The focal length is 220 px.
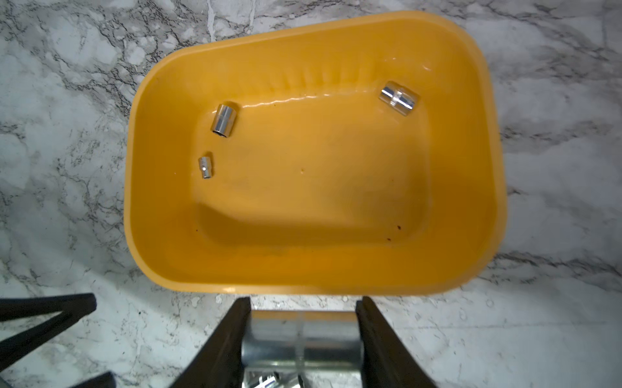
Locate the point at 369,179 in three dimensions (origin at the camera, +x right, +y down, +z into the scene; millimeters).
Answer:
(58, -8, 194)

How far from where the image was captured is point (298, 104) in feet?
0.686

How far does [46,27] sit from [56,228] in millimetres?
244

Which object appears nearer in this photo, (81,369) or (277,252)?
(277,252)

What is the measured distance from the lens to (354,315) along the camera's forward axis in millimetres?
79

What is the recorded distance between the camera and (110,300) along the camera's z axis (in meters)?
0.224

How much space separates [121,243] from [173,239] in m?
0.096

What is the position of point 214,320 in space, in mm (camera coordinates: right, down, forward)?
(-84, 116, 205)

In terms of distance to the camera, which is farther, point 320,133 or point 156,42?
point 156,42

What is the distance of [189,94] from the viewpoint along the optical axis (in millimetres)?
194

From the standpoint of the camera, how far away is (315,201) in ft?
0.656

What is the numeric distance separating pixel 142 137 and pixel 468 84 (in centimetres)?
23.1

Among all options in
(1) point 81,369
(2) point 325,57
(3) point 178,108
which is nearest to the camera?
(2) point 325,57

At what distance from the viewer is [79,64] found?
0.865 feet

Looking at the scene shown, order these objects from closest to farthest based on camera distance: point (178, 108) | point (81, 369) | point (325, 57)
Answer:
point (325, 57), point (178, 108), point (81, 369)

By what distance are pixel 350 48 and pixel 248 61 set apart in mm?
79

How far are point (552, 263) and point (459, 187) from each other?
0.102m

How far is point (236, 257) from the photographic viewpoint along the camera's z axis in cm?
19.1

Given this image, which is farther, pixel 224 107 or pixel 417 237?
pixel 224 107

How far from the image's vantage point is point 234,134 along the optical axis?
21.7cm

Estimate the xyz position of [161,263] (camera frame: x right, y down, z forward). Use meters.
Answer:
(-0.103, 0.050, 0.158)

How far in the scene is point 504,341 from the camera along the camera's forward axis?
0.168 meters

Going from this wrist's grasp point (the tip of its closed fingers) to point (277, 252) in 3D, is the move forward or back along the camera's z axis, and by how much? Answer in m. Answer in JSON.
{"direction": "forward", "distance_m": 0.100}

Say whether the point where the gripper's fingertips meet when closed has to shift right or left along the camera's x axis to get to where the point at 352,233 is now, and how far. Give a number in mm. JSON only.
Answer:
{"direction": "right", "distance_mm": 42}

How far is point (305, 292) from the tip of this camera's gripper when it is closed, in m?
0.036

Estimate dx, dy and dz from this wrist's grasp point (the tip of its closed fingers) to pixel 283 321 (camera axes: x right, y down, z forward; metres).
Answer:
(-0.008, -0.007, -0.019)
